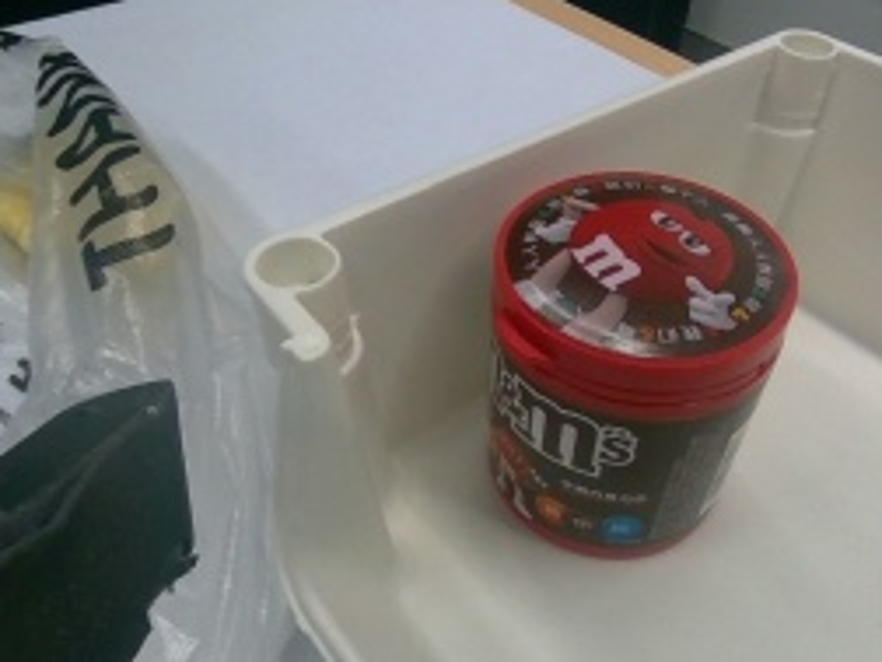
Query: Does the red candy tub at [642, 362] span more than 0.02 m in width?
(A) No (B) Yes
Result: (B)
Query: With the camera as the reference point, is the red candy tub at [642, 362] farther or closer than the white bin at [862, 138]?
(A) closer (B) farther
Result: (A)
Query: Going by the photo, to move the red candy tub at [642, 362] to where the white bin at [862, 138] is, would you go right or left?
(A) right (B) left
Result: (A)
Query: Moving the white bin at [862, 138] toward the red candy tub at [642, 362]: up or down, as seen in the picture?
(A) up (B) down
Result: (B)
